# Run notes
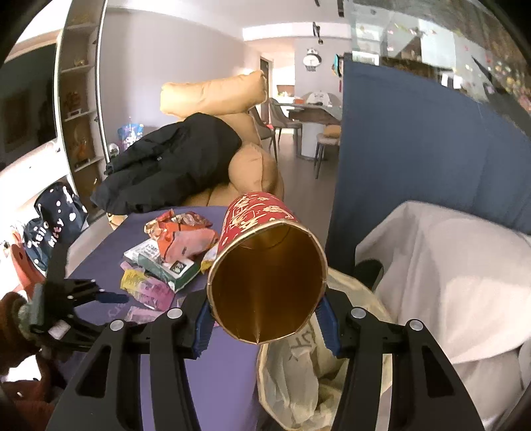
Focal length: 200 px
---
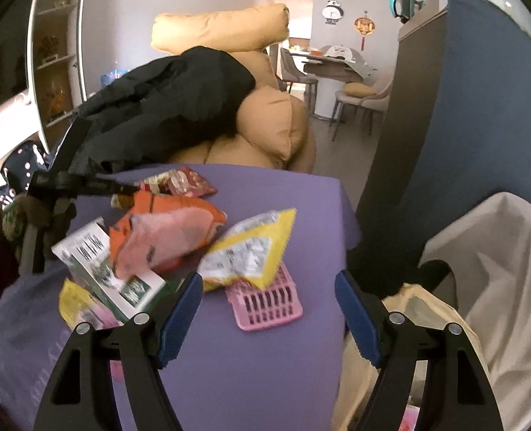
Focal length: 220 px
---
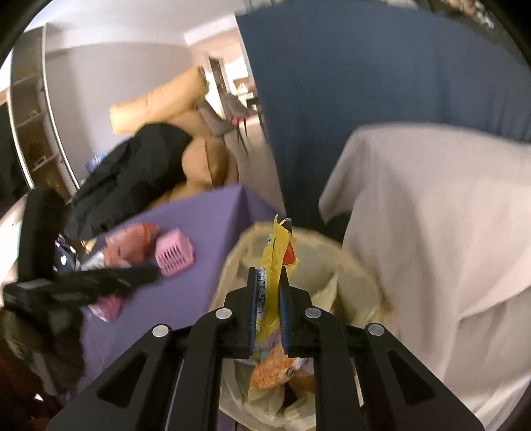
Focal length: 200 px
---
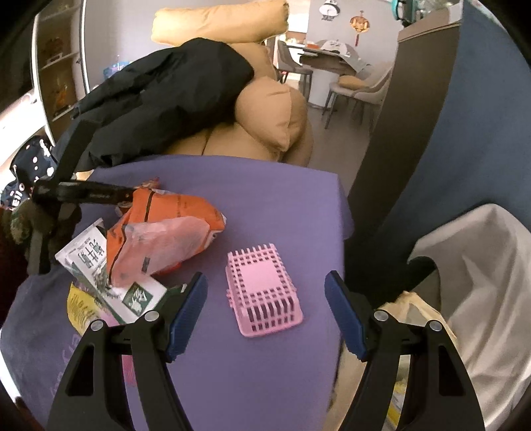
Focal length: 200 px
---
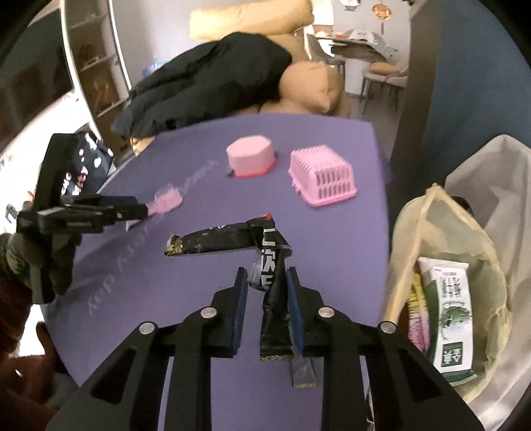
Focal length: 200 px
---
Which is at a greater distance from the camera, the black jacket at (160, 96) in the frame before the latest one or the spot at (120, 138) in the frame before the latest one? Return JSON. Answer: {"estimate": "black jacket at (160, 96) in the frame before the latest one"}
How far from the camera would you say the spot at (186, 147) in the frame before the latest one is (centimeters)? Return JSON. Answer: {"estimate_cm": 45.8}
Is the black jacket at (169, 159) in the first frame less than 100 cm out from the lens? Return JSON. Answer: {"estimate": true}
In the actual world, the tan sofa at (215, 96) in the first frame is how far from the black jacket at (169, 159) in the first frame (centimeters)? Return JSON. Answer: {"estimate_cm": 49.8}
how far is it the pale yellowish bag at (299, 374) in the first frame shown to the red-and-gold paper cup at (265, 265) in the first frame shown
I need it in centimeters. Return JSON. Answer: {"estimate_cm": 19.7}
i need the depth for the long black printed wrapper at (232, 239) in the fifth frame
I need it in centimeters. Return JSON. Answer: {"estimate_cm": 12.7}
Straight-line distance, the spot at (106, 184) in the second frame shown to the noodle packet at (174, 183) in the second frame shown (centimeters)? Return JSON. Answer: {"estimate_cm": 11.2}
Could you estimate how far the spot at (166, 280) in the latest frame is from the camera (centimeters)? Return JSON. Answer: {"estimate_cm": 18.1}
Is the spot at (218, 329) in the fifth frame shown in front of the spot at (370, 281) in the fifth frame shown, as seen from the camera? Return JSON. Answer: {"estimate": true}
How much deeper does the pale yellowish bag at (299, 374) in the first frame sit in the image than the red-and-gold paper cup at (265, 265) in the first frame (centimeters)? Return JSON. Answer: {"estimate_cm": 7.7}
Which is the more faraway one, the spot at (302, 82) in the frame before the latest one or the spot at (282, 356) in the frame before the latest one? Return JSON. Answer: {"estimate": "spot at (302, 82) in the frame before the latest one"}
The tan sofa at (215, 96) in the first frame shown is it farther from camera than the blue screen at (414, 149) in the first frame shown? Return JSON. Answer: {"estimate": true}
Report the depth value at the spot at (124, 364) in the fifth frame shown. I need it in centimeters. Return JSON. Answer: {"estimate_cm": 4.5}
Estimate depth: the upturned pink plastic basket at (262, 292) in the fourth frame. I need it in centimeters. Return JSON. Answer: {"estimate_cm": 16.1}
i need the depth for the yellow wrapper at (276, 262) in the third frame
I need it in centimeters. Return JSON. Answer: {"estimate_cm": 11.3}
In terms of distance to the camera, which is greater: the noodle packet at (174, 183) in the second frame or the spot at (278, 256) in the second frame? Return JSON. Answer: {"estimate": "noodle packet at (174, 183) in the second frame"}
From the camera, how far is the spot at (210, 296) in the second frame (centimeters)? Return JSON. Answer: {"estimate_cm": 20.4}
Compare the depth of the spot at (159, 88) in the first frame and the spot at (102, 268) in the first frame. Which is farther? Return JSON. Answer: {"estimate": "spot at (159, 88) in the first frame"}
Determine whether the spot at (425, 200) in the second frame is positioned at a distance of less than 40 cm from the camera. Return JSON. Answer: {"estimate": true}
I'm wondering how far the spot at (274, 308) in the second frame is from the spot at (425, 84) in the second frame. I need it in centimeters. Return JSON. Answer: {"estimate_cm": 37.6}
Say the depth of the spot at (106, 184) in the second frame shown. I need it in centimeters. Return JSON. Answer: {"estimate_cm": 24.0}
